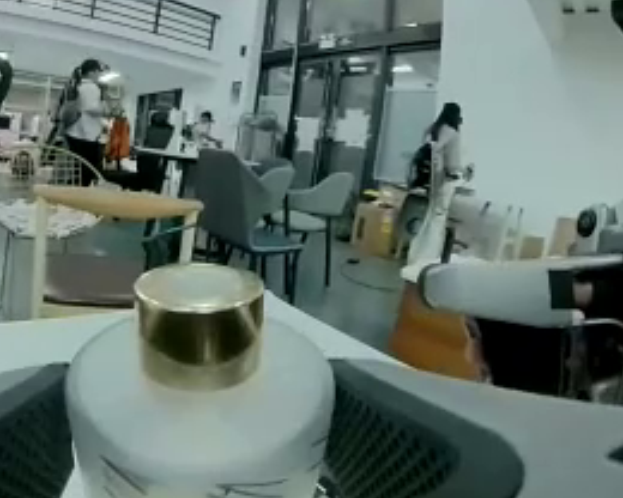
The spot at <468, 231> and the bottle at <202, 460>: distance? ~12.7 ft
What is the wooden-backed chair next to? It is next to a table with a patterned top, on the left side of the room.
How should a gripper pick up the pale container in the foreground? Grip it gently and evenly around its body rather than by the gold top, since the top could come loose.
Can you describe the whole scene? A pale, frosted-looking bottle with a shiny gold top is close to the camera, between dark textured gripper fingers. Behind it is a bright indoor room with chairs, tables, cardboard boxes and tall dark-framed glass doors. A few people are in the background, and a railing runs along an upper level.
